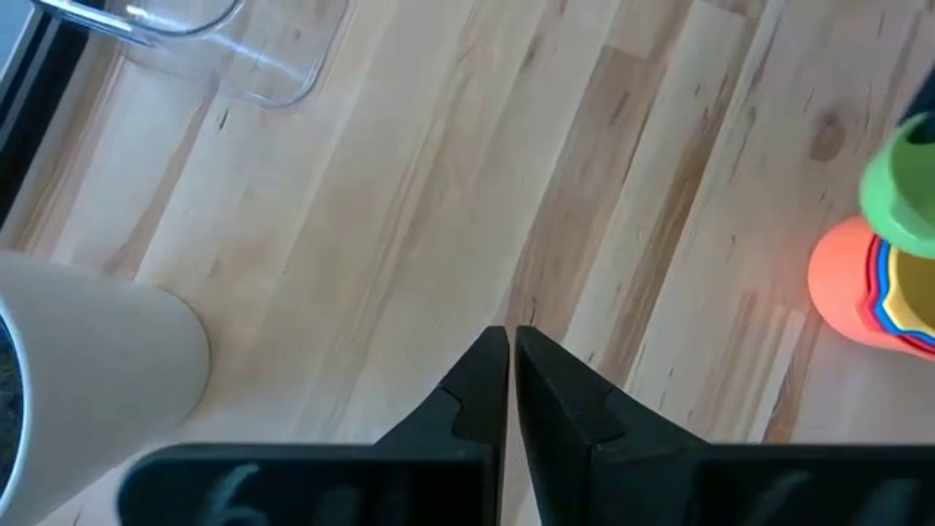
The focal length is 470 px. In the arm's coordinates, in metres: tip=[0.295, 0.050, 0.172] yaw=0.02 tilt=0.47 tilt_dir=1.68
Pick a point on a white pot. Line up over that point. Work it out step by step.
White pot: pixel (108, 338)
Spot straight below the gripper: (501, 334)
Error right in the picture ≈ -0.171 m
Error up in the picture ≈ 0.000 m
Picture right, in the arm's axes = (cos(yaw), sin(yaw)) = (cos(0.02), sin(0.02)) = (1.000, 0.020)
Picture up, in the arm's axes = (-sin(yaw), cos(yaw)) = (-0.020, 1.000)
Move = error right · picture right + error up · picture up = -0.171 · (1.000, 0.020) + 0.000 · (-0.020, 1.000) = (-0.171, -0.003) m
Target = tip + move = (0.295, 0.050) + (-0.171, -0.003) = (0.124, 0.047) m
Distance to move = √((-0.171)² + (-0.003)²) = 0.171 m
Lined up before moving (within 0.02 m)? 0.171 ≥ 0.02, so no
